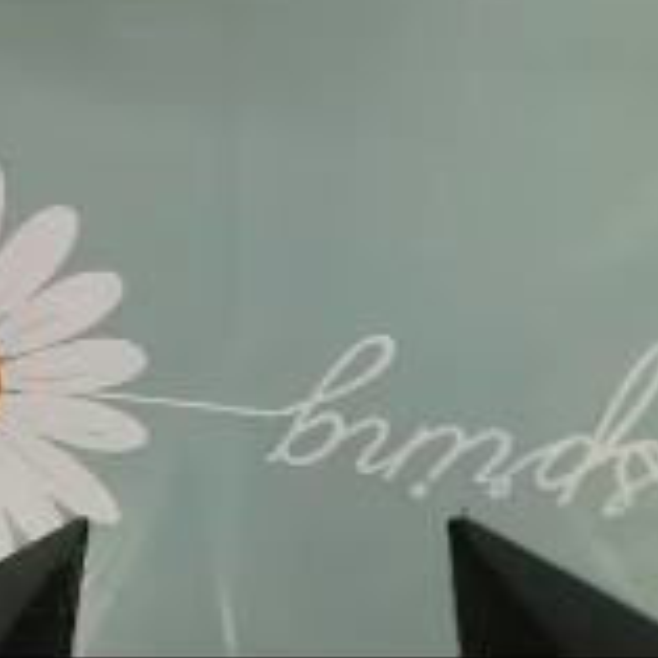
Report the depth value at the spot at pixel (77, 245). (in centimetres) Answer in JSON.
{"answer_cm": 24.4}

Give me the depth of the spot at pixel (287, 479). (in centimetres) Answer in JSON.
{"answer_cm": 25.6}

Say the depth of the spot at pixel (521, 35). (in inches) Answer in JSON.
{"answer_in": 8.6}

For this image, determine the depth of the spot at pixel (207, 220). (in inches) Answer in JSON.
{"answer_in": 9.4}

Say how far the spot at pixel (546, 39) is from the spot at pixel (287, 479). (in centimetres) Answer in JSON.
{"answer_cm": 12.5}

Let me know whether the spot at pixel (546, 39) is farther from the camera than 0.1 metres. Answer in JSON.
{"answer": true}

